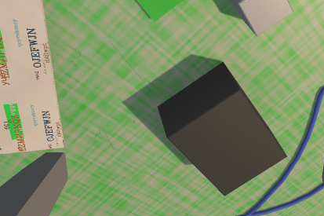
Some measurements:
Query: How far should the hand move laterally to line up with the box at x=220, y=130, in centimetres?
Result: 1.9 cm to the right
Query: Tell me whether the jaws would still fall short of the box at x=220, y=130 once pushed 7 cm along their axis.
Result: yes
